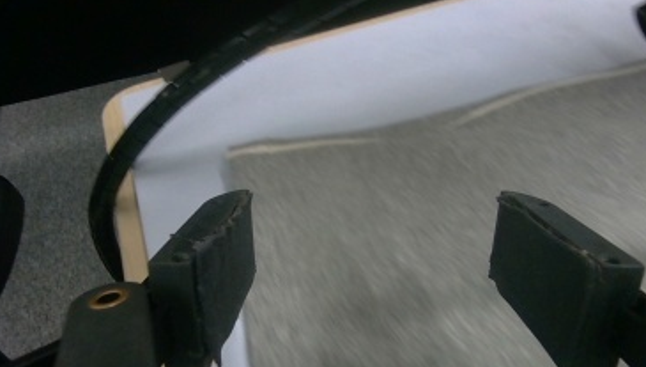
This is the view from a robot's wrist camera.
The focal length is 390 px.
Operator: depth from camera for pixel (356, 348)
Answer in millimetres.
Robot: 128 millimetres
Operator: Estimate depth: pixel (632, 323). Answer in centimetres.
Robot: 6.3 centimetres
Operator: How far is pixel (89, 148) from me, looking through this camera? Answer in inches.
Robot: 44.3 inches
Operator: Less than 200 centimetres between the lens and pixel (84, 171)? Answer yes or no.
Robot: yes
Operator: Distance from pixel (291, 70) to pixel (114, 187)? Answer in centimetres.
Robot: 11.6 centimetres
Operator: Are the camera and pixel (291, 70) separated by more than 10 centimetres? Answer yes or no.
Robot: yes
